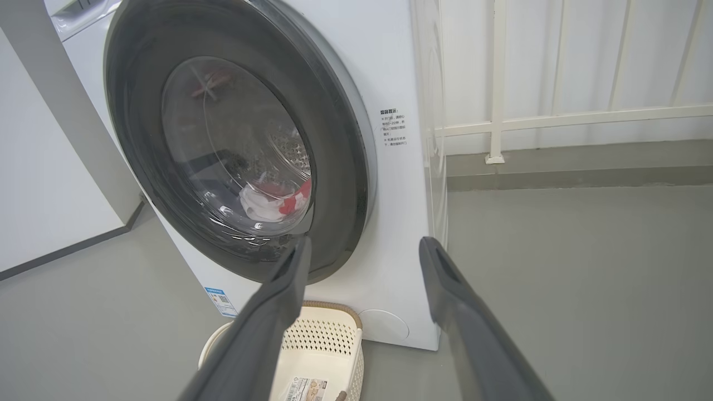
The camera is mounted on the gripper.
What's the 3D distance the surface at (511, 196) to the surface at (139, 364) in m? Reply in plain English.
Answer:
~1.241 meters
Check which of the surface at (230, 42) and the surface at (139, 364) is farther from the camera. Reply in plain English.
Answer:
I think the surface at (139, 364).
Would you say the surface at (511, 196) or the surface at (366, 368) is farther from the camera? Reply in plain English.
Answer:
The farther one is the surface at (511, 196).
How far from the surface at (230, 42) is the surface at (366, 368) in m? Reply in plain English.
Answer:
Best guess: 0.594 meters.
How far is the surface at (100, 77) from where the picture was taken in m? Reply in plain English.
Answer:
Its depth is about 0.436 meters.
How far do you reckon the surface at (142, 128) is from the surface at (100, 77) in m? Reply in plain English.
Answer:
It comes to 0.112 meters.
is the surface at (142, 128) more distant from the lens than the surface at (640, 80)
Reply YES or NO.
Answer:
NO
